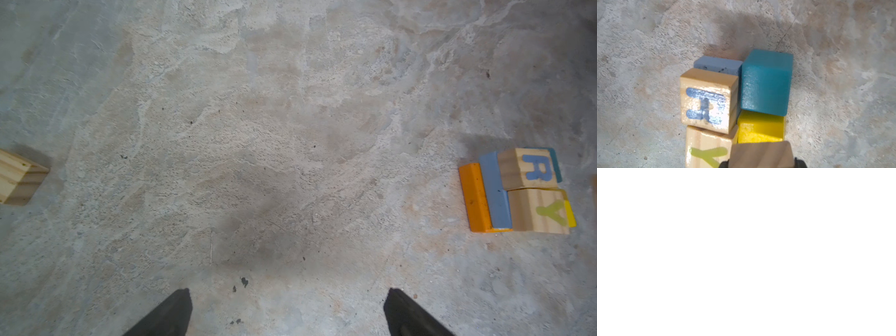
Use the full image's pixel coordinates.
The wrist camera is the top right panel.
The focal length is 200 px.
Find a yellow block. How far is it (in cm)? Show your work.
Location: (759, 127)
Edge pixels: (737, 126), (784, 129)
Size in pixels = √((784 - 737)² + (129 - 126)²) = 47 px
Real size ≈ 2.9 cm
Depth = focal length · real size / size in pixels = 200 · 2.9 / 47 = 12.3 cm
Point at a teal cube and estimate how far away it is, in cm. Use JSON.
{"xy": [766, 83], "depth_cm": 11.7}
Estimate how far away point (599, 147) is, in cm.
20.1
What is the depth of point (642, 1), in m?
0.150
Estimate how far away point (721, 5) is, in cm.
14.0
